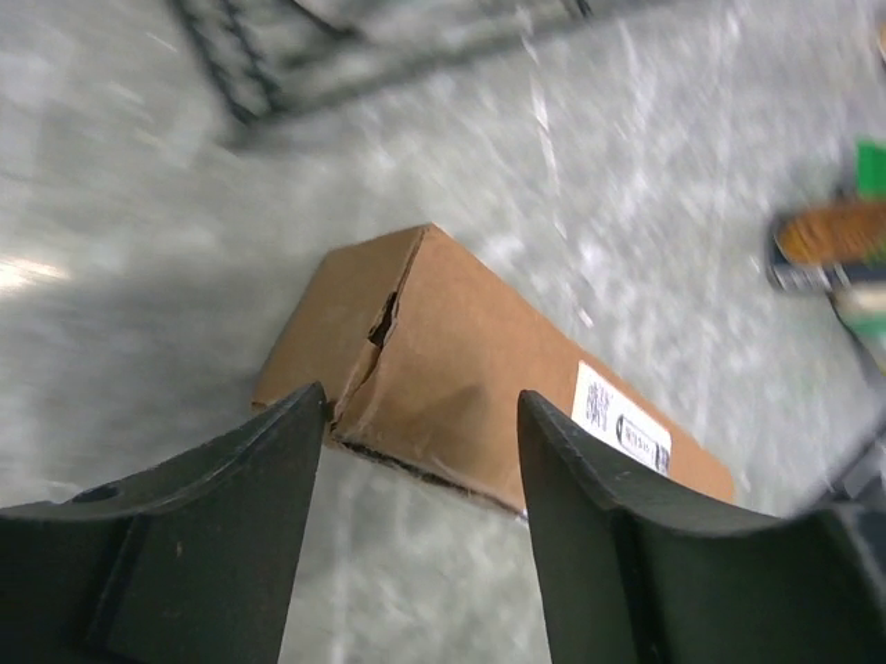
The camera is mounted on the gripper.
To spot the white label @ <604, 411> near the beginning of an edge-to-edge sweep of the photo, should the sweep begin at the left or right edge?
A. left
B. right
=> B
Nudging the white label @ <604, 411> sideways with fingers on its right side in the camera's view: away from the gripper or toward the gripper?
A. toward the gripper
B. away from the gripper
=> A
